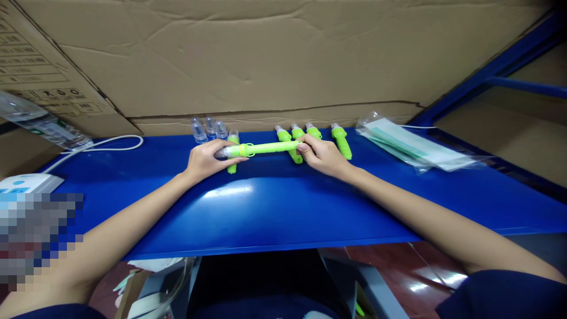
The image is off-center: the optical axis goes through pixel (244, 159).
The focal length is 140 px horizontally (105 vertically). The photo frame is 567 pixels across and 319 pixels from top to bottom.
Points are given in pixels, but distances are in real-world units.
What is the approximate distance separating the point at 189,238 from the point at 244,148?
0.224 meters

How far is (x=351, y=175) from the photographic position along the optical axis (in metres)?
0.236

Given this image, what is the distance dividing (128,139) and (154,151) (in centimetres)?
8.2

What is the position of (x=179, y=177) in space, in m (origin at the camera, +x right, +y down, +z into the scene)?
(-0.125, 0.045, 0.270)

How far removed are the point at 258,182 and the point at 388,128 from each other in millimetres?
426

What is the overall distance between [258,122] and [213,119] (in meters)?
0.138

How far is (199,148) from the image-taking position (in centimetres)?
26.4

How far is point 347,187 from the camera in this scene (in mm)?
287

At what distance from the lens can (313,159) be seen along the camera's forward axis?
25.2 cm

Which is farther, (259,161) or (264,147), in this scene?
(259,161)

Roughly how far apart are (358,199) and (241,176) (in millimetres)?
235

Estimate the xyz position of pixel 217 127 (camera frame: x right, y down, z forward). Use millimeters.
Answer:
(-74, -121, 389)

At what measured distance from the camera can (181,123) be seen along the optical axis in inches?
17.20

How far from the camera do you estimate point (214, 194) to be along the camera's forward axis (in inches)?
11.44

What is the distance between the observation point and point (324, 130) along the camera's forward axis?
47.5cm

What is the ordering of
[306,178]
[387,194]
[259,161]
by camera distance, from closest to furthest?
[387,194] → [306,178] → [259,161]

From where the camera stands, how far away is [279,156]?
1.188 feet

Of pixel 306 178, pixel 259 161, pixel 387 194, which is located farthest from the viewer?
pixel 259 161

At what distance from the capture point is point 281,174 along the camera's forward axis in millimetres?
320

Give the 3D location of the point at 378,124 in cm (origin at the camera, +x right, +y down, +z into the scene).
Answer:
(39.4, -13.8, 41.3)

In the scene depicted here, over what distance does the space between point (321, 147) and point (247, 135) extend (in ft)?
0.840
